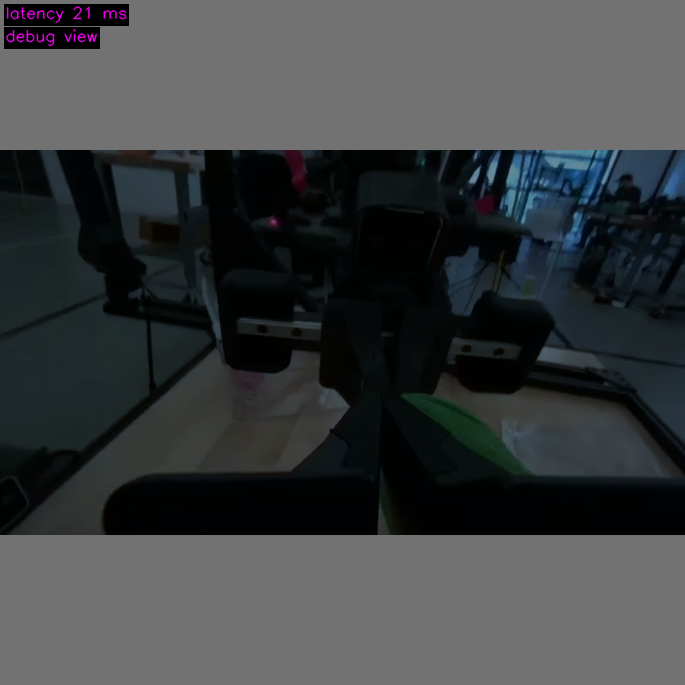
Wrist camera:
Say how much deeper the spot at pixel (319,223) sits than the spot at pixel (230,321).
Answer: 88.1 centimeters
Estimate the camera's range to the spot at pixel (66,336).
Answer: 204.0 centimeters
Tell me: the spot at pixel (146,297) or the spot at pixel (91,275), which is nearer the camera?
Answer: the spot at pixel (146,297)
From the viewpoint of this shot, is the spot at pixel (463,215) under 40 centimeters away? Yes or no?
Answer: yes
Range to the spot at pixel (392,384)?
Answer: 15.5 centimeters
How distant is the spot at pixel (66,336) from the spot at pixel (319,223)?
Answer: 187.8 centimeters
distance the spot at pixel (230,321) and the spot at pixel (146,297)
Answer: 64.2 centimeters
